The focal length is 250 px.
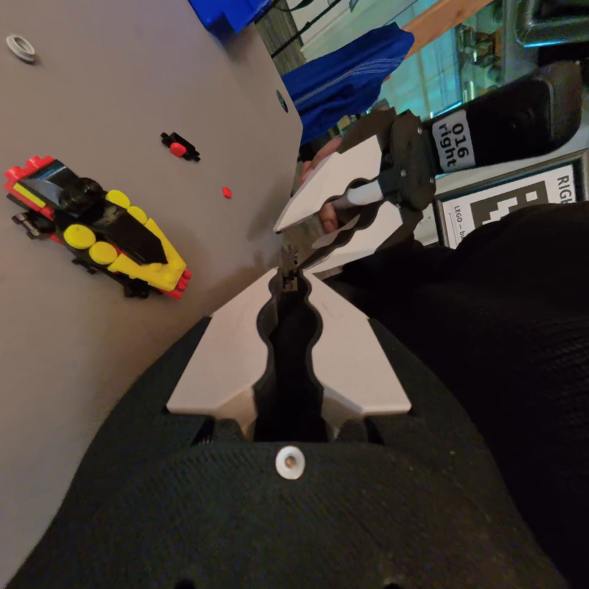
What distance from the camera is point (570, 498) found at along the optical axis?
112mm

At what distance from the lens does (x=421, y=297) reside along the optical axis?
0.803ft

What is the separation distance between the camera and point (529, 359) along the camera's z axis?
149 mm

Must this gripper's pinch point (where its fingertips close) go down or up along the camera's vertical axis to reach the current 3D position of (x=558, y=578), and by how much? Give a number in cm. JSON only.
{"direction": "down", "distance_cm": 6.1}

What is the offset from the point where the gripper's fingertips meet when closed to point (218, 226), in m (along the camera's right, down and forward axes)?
(-0.055, -0.035, 0.027)

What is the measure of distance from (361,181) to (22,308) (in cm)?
18.3

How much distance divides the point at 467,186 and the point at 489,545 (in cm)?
81.5

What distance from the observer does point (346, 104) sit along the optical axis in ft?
4.178

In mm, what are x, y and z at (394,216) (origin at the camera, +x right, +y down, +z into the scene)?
(78, -60, 192)

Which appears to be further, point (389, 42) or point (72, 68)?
point (389, 42)

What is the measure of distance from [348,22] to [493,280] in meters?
5.454

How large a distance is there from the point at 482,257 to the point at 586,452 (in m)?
0.182

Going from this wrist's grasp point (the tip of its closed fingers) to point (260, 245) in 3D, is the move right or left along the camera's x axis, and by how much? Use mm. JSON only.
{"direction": "left", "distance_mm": 31}

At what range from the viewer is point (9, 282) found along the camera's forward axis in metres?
0.080

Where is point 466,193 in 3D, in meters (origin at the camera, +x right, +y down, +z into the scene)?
(0.458, -0.269, 0.656)

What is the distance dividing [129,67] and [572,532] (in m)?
0.329

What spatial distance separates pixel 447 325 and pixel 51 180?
0.800ft

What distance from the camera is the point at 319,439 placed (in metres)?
0.144

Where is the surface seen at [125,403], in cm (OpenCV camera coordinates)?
(-4.4, 2.9, 6.5)

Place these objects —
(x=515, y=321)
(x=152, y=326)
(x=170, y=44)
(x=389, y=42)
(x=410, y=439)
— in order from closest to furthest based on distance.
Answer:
(x=410, y=439) → (x=152, y=326) → (x=515, y=321) → (x=170, y=44) → (x=389, y=42)

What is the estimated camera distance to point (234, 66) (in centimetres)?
28.1

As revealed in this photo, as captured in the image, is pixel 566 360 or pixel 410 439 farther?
pixel 566 360

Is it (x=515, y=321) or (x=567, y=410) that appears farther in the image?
(x=515, y=321)

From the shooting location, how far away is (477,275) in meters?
0.237

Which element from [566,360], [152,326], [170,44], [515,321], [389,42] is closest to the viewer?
[152,326]

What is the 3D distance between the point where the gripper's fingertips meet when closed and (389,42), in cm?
158.2

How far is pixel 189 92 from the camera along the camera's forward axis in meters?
0.195
